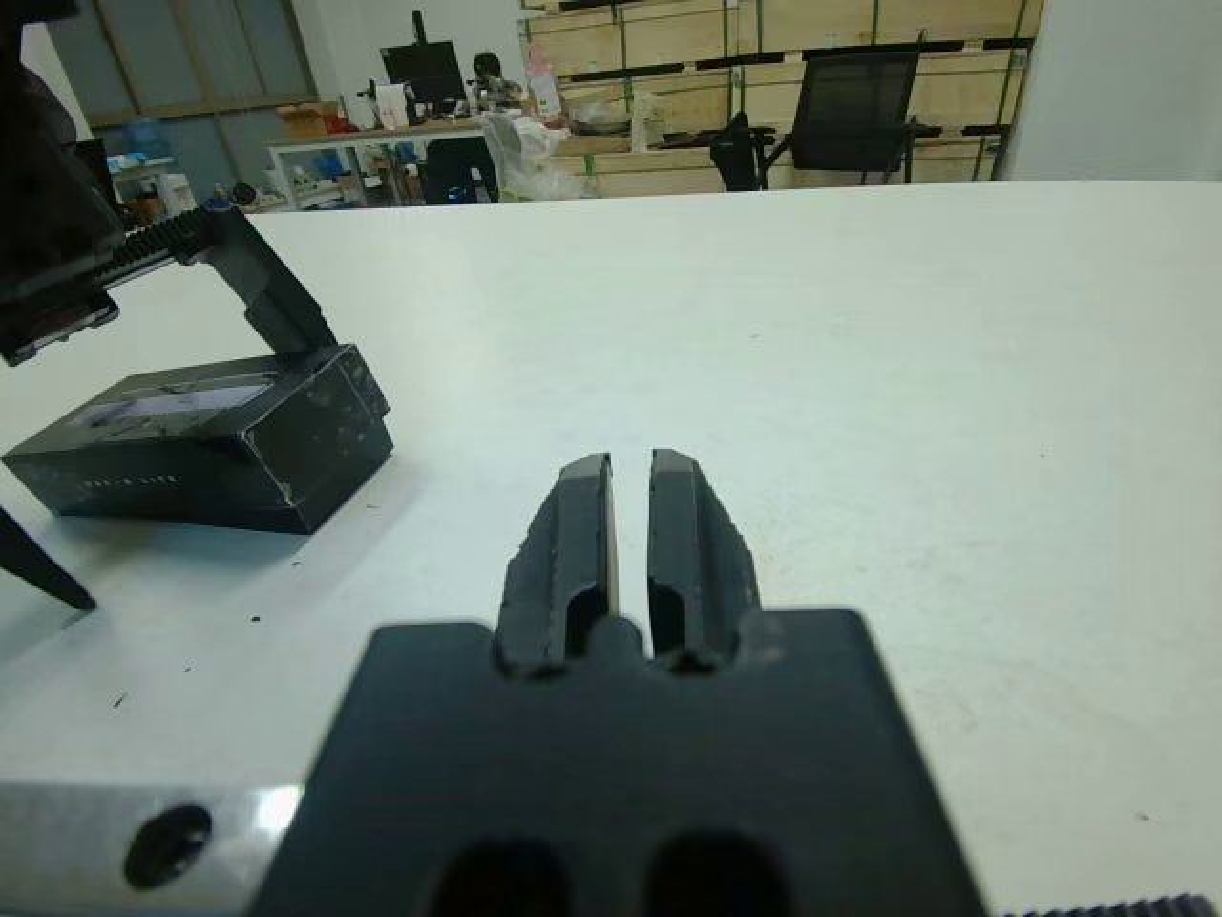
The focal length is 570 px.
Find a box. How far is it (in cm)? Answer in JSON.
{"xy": [201, 444], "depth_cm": 15.9}
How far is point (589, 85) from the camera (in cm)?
278.2
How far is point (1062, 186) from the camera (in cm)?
49.4
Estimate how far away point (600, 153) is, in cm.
259.3
